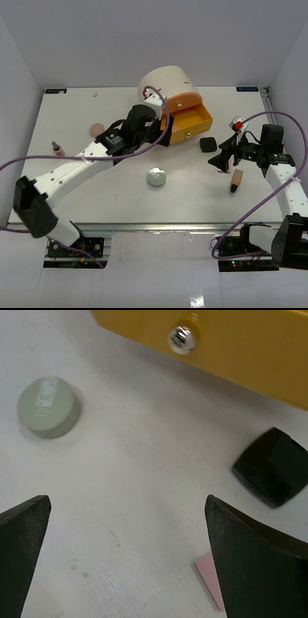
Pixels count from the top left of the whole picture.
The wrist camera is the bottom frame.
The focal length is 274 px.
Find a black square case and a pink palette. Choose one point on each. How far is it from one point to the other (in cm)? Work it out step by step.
Black square case: pixel (277, 467), depth ≈ 27.3 cm
Pink palette: pixel (207, 577), depth ≈ 26.7 cm
Offset across the image ≈ 13.0 cm
Depth offset = 27.3 - 26.7 = 0.6 cm
Straight-line distance = sqrt(offset across the image^2 + depth offset^2) = sqrt(13.0^2 + 0.6^2) = 13.0 cm
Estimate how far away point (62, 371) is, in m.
0.381
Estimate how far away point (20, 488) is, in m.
0.342
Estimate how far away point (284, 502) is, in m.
0.264
